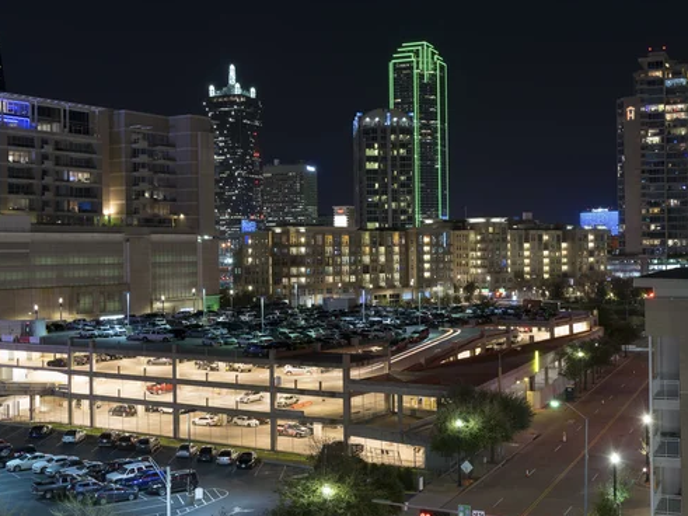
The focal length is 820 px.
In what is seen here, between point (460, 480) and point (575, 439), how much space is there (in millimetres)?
14331

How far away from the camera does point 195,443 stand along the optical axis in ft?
210

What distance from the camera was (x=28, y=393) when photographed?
76433mm

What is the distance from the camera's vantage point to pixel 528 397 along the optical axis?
234 feet

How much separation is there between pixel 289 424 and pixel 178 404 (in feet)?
31.8

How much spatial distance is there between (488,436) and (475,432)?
3.46ft

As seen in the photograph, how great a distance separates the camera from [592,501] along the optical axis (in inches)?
1660

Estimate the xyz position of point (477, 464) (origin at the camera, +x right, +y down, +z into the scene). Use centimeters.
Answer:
(838, 1301, 5123)

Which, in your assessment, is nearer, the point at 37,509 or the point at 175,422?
the point at 37,509

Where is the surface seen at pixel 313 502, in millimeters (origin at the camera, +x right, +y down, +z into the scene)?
(-1384, 11029, 36979)

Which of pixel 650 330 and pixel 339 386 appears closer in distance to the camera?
pixel 650 330

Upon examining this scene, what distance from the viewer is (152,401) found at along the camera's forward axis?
69370mm

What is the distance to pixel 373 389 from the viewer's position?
58.7 meters

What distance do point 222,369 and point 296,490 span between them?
3682 cm

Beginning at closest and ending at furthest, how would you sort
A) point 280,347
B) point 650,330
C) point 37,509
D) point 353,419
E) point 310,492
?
point 650,330
point 310,492
point 37,509
point 353,419
point 280,347

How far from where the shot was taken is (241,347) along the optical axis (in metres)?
76.3

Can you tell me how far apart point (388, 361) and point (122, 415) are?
25135 millimetres

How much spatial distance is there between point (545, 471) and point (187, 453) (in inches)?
997

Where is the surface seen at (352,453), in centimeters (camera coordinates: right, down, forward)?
(54, 1249, 5230)

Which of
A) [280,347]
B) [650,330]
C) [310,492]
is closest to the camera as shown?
[650,330]

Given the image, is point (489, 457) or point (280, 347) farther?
point (280, 347)

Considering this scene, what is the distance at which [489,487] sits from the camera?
155ft

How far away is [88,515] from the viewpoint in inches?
1262
